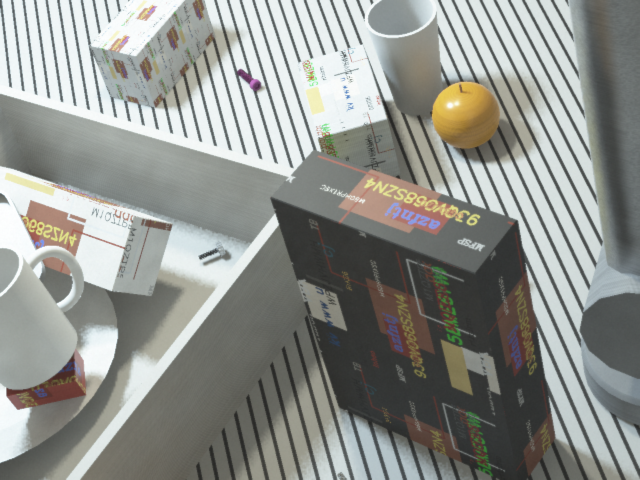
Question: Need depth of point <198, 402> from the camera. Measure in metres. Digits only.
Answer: 1.36

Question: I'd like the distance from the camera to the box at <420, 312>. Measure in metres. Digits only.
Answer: 1.19

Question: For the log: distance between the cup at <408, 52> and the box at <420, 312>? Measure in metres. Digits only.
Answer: 0.44

